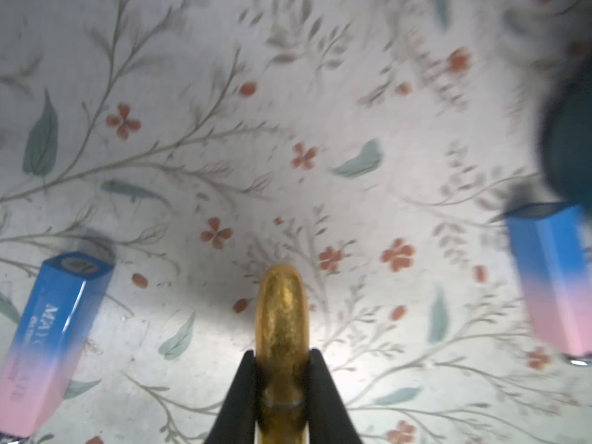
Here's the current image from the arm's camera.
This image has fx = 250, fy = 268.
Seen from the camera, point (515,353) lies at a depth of 15.1 centimetres.
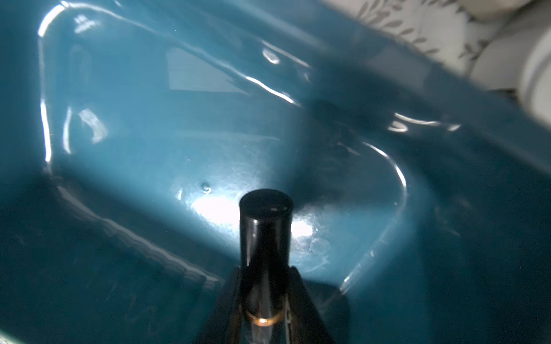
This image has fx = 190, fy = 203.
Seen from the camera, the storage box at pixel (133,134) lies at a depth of 11.4 centimetres.
